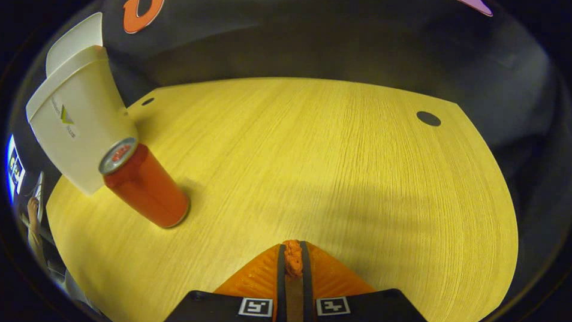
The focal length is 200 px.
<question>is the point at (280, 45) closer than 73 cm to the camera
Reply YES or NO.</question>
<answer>YES</answer>
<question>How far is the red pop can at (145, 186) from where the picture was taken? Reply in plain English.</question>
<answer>Around 14.3 cm.</answer>
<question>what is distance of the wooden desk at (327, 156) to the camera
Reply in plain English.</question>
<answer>Close to 24.7 cm.</answer>
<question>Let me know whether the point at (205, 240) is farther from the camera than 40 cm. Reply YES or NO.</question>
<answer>NO</answer>
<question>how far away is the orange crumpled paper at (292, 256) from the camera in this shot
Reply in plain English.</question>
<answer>Looks like 11.3 cm.</answer>
